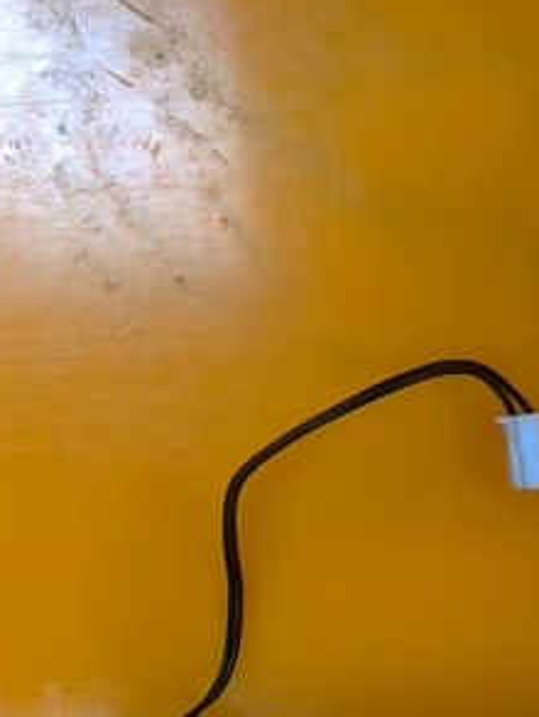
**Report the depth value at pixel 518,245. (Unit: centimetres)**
10.3

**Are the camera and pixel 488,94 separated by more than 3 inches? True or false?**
True

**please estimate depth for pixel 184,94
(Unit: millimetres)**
103

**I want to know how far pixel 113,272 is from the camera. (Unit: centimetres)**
10.7

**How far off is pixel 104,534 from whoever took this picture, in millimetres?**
113

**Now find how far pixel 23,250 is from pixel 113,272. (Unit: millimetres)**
10

